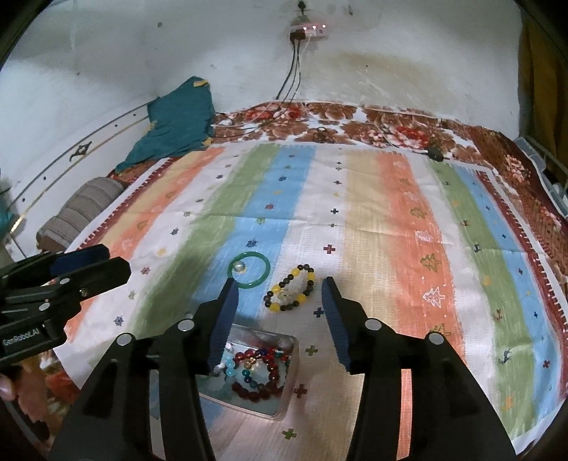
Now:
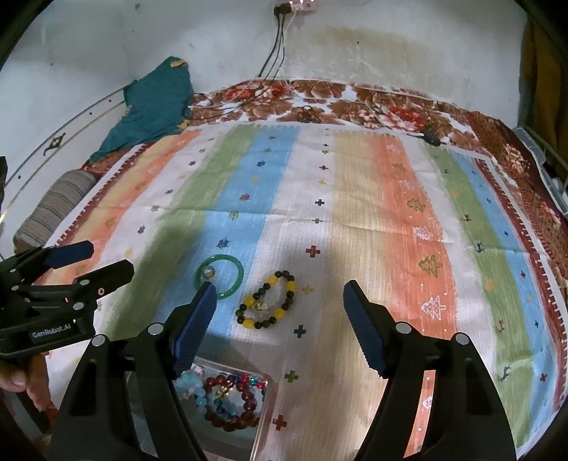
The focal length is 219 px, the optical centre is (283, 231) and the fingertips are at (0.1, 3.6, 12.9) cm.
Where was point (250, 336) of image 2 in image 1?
[276, 317]
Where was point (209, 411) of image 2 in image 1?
[236, 382]
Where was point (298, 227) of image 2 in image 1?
[316, 230]
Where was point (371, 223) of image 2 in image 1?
[378, 228]
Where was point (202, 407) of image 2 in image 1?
[230, 377]
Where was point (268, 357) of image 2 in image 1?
[292, 334]
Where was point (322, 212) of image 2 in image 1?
[336, 218]
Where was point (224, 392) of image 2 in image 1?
[252, 363]
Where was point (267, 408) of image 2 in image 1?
[290, 378]
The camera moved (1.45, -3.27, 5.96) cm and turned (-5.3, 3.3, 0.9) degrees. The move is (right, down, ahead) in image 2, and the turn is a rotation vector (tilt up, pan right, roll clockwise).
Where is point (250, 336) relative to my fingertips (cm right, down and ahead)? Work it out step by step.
Same point in image 1: (276, 317)
Lens distortion: too large to triangulate
Depth by eye ≈ 24.1 cm
Right of the camera ≈ -4.0 cm
Down from the camera ≈ 12.6 cm
From the fingertips = (right, down, depth) - fingertips = (-4.0, 12.6, 24.1) - (0.1, 3.6, 12.9) = (-4.1, 9.0, 11.2) cm
Between the fingers? no
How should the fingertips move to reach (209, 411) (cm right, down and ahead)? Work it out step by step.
Same point in image 1: (236, 382)
Lens distortion: too large to triangulate
Depth by eye ≈ 16.9 cm
Right of the camera ≈ -8.2 cm
Down from the camera ≈ 19.8 cm
From the fingertips = (right, down, depth) - fingertips = (-8.2, 19.8, 16.9) - (0.1, 3.6, 12.9) = (-8.3, 16.2, 4.0) cm
Between the fingers? no
